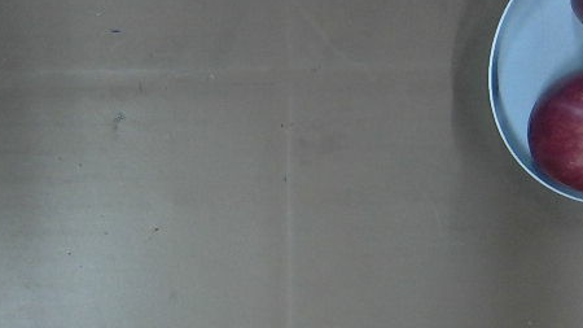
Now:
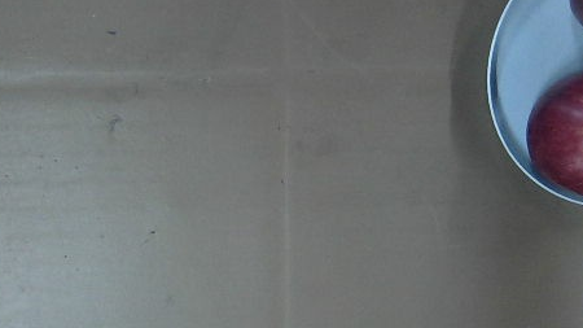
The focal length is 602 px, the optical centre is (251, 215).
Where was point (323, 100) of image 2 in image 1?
[325, 98]
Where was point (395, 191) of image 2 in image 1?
[397, 188]
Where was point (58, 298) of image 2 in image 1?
[62, 295]
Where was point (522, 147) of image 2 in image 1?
[523, 144]
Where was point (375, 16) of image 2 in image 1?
[377, 14]
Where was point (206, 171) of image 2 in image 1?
[209, 169]
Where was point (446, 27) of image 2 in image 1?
[447, 26]
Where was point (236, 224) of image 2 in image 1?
[239, 222]
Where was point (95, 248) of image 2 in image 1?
[98, 245]
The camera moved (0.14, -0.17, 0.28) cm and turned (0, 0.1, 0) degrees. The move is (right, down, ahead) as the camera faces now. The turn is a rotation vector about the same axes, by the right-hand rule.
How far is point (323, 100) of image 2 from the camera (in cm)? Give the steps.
Same point in image 1: (325, 98)
Lens distortion: small
Corrected for the turn = (325, 98) rotated by (0, -0.1, 0) degrees = (324, 98)
Disparity in y = 98 - 100 = -2 px, too small to triangulate
Depth by eye ≈ 41.9 cm
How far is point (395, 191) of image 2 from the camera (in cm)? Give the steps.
Same point in image 1: (397, 188)
Lens distortion: small
Corrected for the turn = (397, 188) rotated by (0, -0.1, 0) degrees = (396, 188)
Disparity in y = 188 - 191 = -3 px, too small to triangulate
Depth by eye ≈ 42.9 cm
